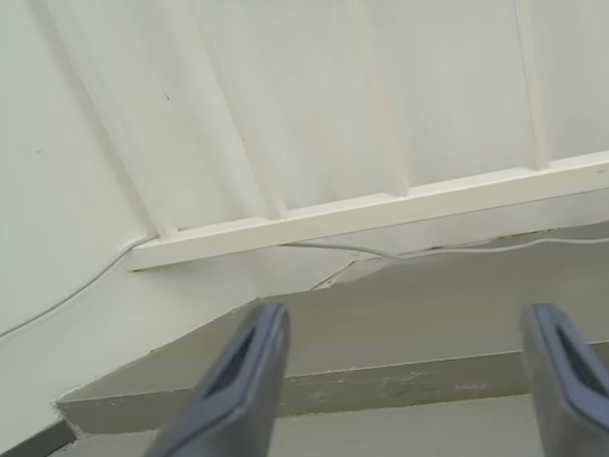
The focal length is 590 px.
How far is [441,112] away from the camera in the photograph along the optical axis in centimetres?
93.9

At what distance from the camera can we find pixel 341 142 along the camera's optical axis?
39.80 inches

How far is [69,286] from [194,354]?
0.690 feet

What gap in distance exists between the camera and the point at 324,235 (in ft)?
2.75

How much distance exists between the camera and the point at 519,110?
2.924ft

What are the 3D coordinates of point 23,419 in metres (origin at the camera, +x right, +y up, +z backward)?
(-0.426, -0.295, -0.933)

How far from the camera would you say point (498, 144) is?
3.039 ft

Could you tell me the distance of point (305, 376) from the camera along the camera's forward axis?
79.3cm

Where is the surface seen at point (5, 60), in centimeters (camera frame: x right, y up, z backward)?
(-38.6, 21.8, -83.7)

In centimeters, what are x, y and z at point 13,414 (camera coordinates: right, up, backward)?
(-43.5, -28.4, -92.5)

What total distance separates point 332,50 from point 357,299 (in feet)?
1.31

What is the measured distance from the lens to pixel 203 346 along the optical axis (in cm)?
96.3

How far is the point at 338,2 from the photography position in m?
0.92

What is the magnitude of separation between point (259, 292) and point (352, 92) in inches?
15.20

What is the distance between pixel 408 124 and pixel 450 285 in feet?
0.90

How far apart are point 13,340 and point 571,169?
0.82 metres

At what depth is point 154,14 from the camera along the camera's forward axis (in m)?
0.90

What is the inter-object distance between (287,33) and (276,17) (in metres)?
0.03
